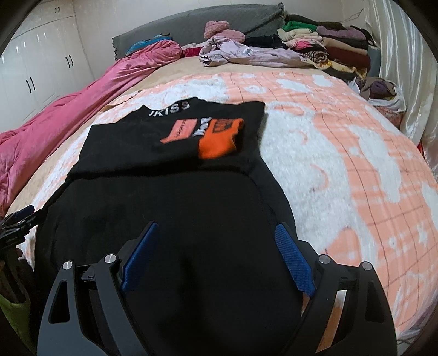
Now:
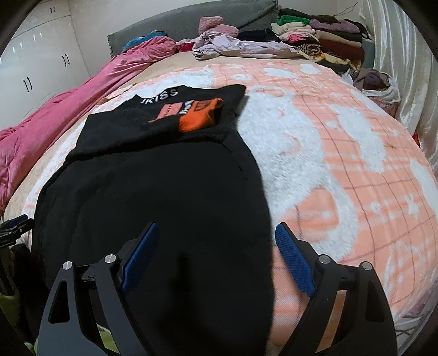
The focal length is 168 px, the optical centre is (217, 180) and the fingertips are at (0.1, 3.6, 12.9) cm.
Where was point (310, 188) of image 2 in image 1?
[339, 229]
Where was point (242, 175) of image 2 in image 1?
[273, 217]
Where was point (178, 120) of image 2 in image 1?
[197, 144]
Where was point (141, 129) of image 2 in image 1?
[153, 151]
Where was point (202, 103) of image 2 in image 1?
[221, 123]
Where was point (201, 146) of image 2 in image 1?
[225, 178]
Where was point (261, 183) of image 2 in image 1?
[292, 225]
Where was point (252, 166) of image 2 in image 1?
[284, 206]
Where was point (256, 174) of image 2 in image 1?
[289, 215]
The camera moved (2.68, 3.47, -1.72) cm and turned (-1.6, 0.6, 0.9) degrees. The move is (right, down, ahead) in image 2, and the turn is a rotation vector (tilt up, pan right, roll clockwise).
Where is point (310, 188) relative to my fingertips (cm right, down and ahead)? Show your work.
Same point in image 1: (339, 229)
Lens distortion: too large to triangulate
Estimated depth ≈ 14.9 cm
Right of the camera ≈ 9.3 cm
Down from the camera ≈ 0.8 cm
Offset = (right, down, depth) − fingertips = (9.3, 0.8, 14.9) − (0.1, 3.6, 12.9) = (9.2, -2.8, 2.0) cm
Between the fingers? no
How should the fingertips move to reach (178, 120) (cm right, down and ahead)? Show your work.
Same point in image 1: (197, 144)
Lens distortion: too large to triangulate
Estimated depth ≈ 21.8 cm
Right of the camera ≈ -5.5 cm
Down from the camera ≈ -8.3 cm
Offset = (right, down, depth) − fingertips = (-5.5, -8.3, 21.8) − (0.1, 3.6, 12.9) = (-5.6, -11.9, 8.9) cm
Between the fingers? no
